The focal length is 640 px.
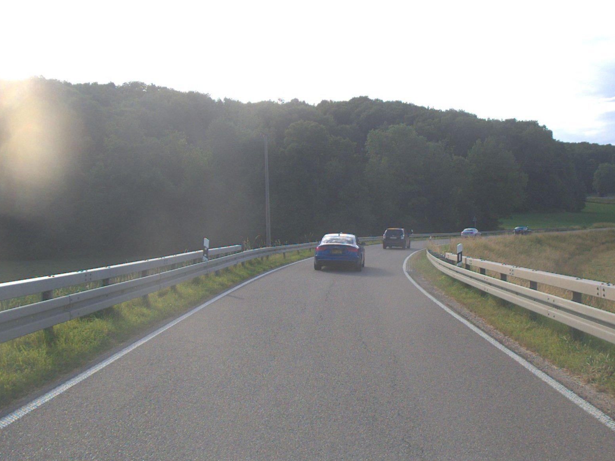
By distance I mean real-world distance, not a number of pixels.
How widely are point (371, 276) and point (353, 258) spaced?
1.09 metres

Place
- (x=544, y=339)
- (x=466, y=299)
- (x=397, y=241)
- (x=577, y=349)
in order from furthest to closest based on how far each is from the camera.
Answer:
(x=397, y=241)
(x=466, y=299)
(x=544, y=339)
(x=577, y=349)

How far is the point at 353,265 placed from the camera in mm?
23124

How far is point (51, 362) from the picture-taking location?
25.4ft

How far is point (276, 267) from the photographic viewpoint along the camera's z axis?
2555 cm

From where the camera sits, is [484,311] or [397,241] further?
[397,241]

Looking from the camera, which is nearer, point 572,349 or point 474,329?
point 572,349

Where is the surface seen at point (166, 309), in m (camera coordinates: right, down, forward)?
(-2.69, 1.43, 12.32)

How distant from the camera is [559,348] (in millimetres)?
8471

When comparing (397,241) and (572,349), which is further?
(397,241)

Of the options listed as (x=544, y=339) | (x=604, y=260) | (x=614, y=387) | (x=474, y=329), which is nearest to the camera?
(x=614, y=387)

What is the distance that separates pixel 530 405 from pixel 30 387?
5.06 meters

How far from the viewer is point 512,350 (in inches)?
351

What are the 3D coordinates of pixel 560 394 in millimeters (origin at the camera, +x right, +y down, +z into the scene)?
(2591, 1609, 6401)

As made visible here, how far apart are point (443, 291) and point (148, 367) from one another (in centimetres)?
1101

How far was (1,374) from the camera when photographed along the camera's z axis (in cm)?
711

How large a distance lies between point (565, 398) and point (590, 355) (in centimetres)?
182

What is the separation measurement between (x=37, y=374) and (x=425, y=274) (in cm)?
1783

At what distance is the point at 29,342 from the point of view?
7105mm

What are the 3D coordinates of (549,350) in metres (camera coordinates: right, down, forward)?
(3.30, 1.56, 8.52)

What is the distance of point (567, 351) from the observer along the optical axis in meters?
8.14

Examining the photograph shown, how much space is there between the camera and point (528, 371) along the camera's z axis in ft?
24.7

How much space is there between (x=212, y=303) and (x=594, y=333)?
8804 millimetres
